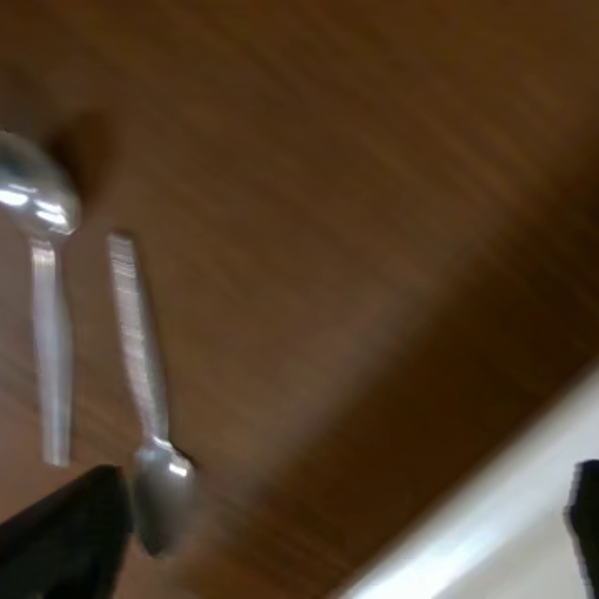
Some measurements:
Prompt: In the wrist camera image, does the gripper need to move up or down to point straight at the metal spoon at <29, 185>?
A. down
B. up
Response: B

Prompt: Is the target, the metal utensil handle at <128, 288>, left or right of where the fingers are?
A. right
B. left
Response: B

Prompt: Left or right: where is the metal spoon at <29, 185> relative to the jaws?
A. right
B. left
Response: B

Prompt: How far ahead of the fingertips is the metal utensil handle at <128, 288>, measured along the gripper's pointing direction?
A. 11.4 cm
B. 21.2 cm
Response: A

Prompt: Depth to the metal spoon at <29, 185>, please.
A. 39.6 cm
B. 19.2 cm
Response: B

